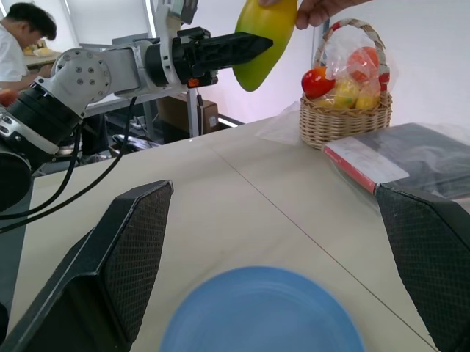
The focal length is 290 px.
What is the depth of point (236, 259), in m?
0.400
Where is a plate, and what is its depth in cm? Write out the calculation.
Pixel: (258, 308)
Edges: (177, 309), (344, 309)
Span in the image = 344 - 177 = 167 px
Actual span ≈ 17.7 cm
Distance from the camera = focal length × actual span / span in the image = 290 × 17.7 / 167 = 30.7 cm
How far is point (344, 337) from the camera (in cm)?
28.2
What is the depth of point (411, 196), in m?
0.081
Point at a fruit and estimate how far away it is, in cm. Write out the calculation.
Pixel: (316, 84)
Edges: (311, 69), (323, 94)
Span in the image = √((323 - 311)² + (94 - 69)²) = 28 px
Actual span ≈ 6.4 cm
Distance from the camera = focal length × actual span / span in the image = 290 × 6.4 / 28 = 66.3 cm
